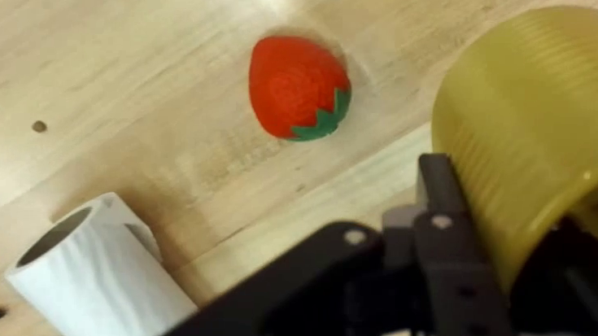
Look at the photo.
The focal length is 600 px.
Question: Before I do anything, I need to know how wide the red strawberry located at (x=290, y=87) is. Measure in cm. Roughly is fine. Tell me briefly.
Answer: About 4 centimeters across.

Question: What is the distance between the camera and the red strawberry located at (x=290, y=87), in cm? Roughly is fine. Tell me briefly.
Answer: 25 centimeters or so.

